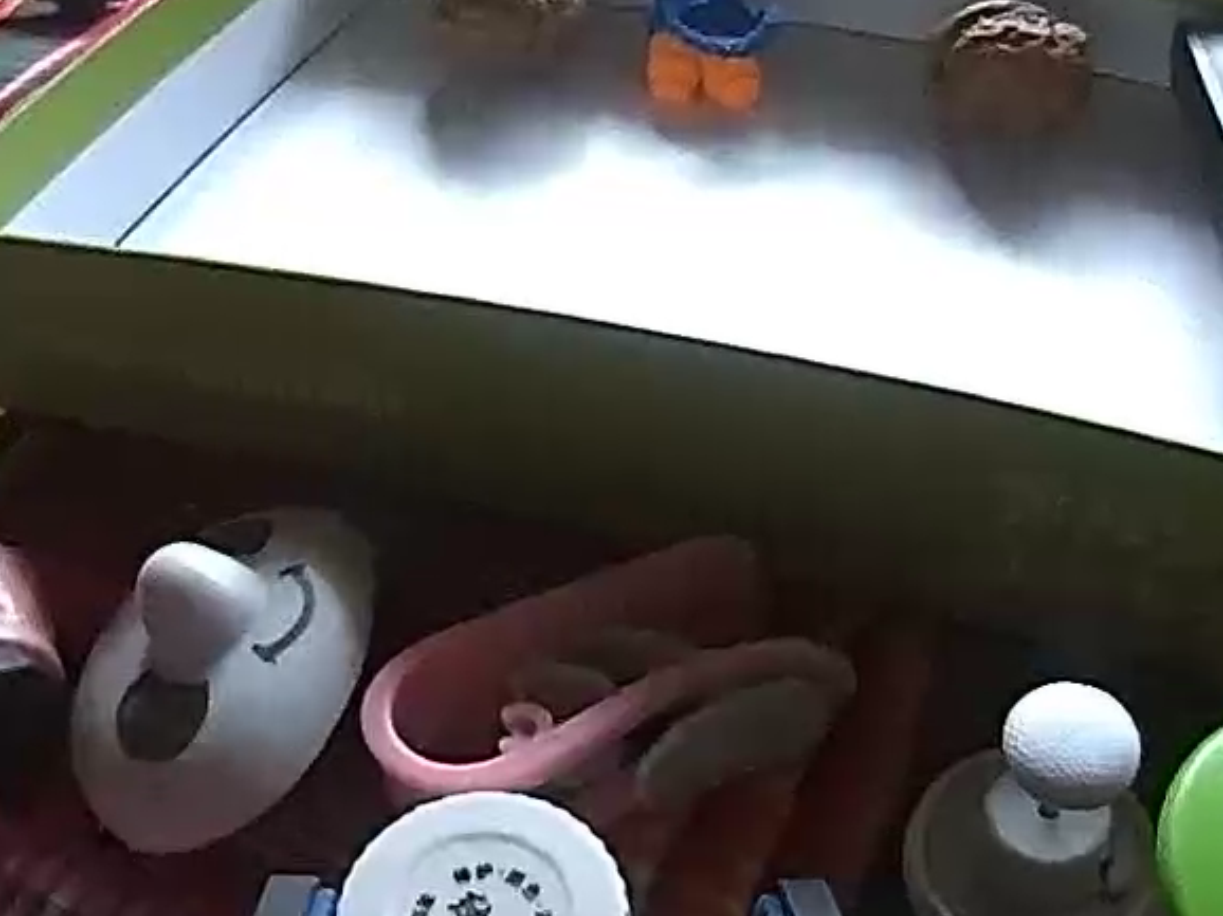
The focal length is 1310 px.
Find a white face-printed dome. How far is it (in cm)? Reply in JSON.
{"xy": [229, 671], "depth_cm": 13.1}
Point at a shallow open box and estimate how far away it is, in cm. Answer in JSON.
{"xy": [758, 417], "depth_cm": 13.3}
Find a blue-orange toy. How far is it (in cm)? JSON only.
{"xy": [709, 30], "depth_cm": 21.9}
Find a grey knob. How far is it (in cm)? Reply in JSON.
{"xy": [1044, 830], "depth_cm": 11.1}
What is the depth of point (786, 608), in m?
0.15
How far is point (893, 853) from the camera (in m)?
0.13
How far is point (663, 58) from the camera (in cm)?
21.8
